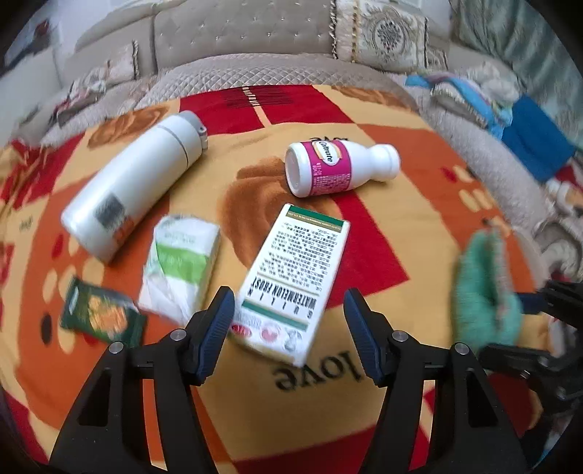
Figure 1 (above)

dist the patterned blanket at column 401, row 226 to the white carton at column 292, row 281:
126 millimetres
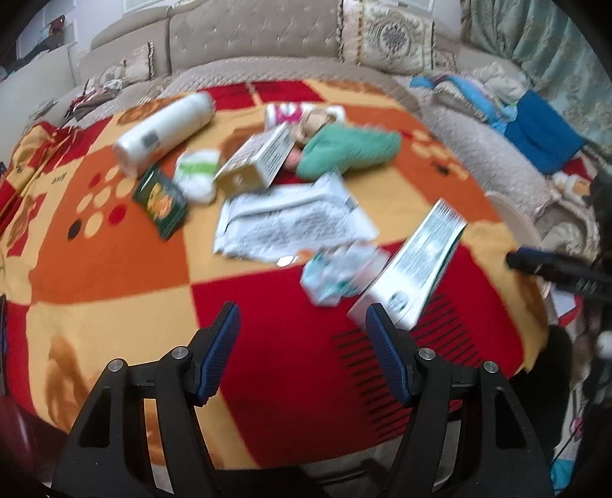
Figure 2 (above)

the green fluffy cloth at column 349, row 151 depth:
219 millimetres
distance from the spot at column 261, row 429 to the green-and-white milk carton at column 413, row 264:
147 millimetres
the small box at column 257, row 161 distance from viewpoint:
183 millimetres
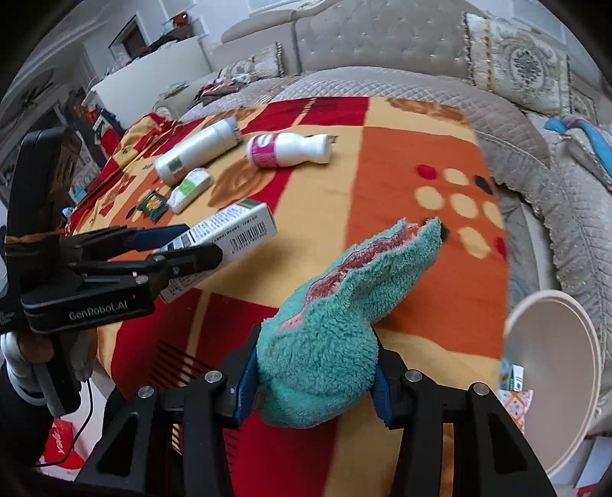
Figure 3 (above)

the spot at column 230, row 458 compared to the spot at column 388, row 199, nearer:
the spot at column 230, row 458
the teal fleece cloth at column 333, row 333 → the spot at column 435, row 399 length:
45 millimetres
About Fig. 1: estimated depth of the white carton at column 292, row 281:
132 millimetres
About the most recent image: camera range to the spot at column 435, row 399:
61 millimetres
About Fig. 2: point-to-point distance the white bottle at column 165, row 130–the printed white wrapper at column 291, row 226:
223 millimetres
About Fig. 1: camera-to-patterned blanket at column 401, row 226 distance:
193 millimetres
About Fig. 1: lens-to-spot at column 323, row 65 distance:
832 millimetres
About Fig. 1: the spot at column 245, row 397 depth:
114 millimetres
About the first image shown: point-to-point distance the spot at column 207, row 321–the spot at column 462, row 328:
185 millimetres
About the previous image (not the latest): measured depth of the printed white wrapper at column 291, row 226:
189 millimetres
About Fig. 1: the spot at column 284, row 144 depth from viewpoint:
251 millimetres
